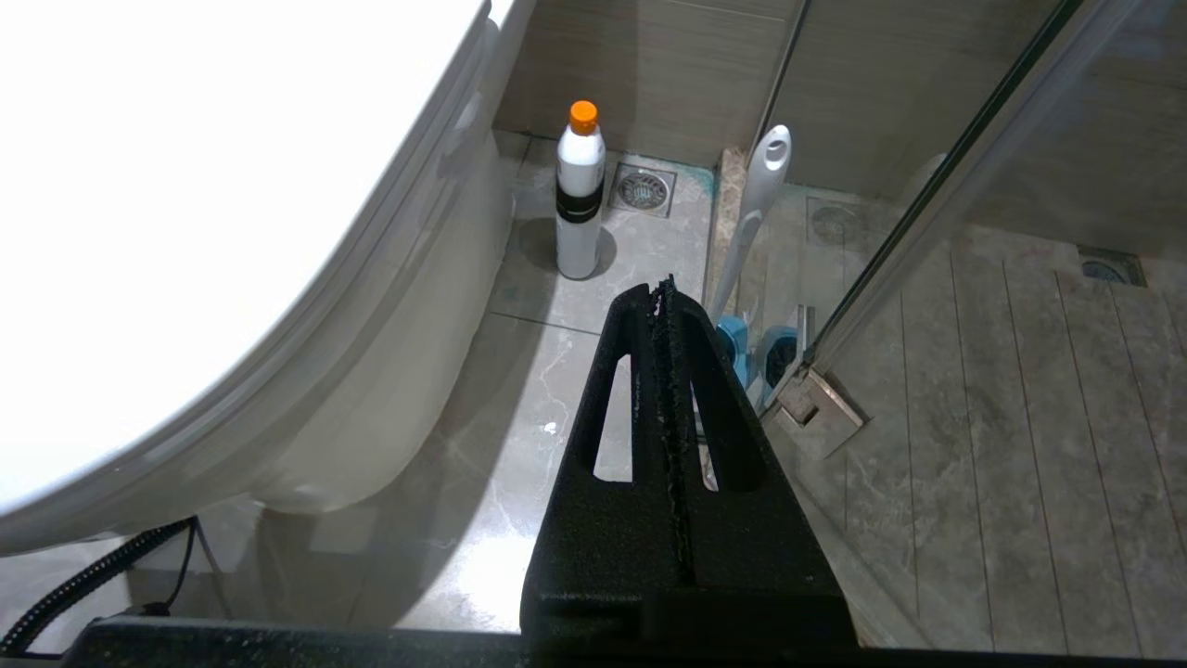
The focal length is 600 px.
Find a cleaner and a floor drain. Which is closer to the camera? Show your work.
Cleaner: at (582, 147), depth ≈ 68.0 cm
Floor drain: at (644, 184), depth ≈ 95.8 cm
Compare the depths: 68.0 < 95.8
Closer: cleaner
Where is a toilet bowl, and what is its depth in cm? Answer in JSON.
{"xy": [171, 391], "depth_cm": 32.9}
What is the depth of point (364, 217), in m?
0.408
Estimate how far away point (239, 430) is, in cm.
35.0
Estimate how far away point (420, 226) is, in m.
0.464
